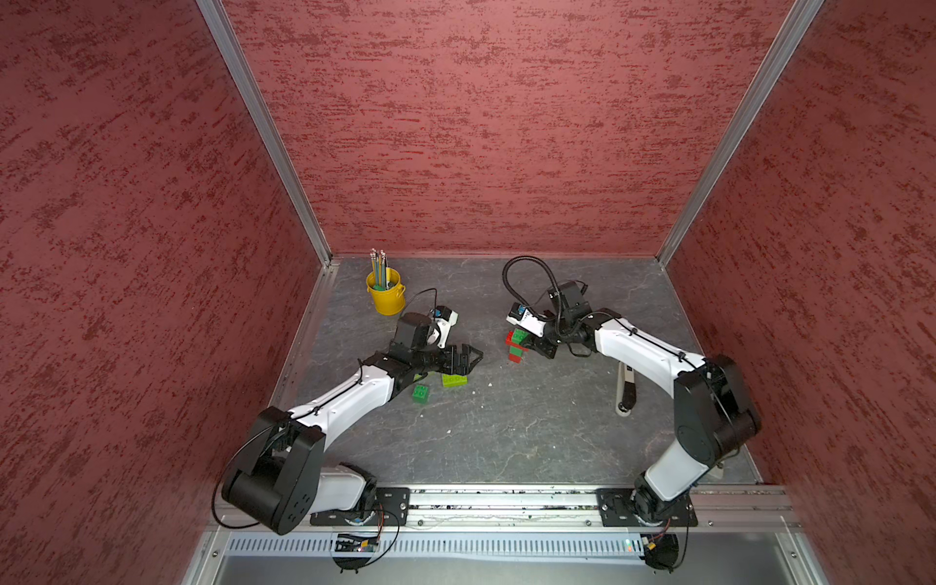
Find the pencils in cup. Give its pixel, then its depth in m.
(380, 268), 1.008 m
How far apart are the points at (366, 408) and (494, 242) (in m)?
0.774
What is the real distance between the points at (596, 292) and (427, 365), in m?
0.652
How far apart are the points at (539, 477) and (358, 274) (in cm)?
81.2
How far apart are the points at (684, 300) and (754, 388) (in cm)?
36.2
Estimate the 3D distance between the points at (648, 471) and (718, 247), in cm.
67.7
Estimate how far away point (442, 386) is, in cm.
92.7
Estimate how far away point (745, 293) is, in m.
0.896
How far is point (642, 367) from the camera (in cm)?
56.5
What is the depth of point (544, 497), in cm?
77.9
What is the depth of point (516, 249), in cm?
124.5
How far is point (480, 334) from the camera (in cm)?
103.7
